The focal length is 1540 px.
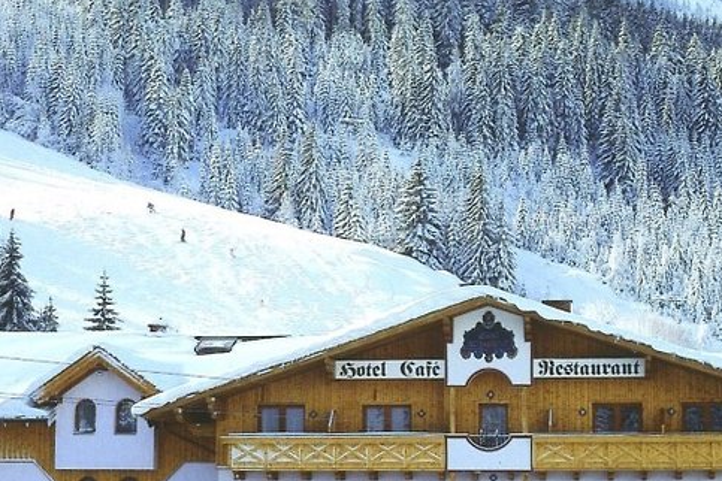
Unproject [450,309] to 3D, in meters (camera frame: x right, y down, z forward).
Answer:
(2.28, 1.77, 39.09)

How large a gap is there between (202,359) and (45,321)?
29.0 m

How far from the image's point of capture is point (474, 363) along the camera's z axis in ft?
130

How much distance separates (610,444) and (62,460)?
15.1m

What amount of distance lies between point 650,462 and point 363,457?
725cm

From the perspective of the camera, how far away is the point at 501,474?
130ft

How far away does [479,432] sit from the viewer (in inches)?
1565

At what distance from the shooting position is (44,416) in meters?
42.0

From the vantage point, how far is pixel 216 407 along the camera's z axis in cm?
4046

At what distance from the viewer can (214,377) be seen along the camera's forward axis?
41.0 meters

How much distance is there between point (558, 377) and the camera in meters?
39.8

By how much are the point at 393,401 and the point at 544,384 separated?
3.99 metres

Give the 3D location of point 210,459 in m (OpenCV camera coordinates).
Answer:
(-4.17, 6.04, 42.31)

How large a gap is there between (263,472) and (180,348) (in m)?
6.11

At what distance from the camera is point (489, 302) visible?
39210mm

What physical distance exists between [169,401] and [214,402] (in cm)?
138

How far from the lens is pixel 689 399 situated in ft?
130

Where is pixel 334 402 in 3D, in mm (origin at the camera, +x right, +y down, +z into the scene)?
(-713, 4296, 40607)
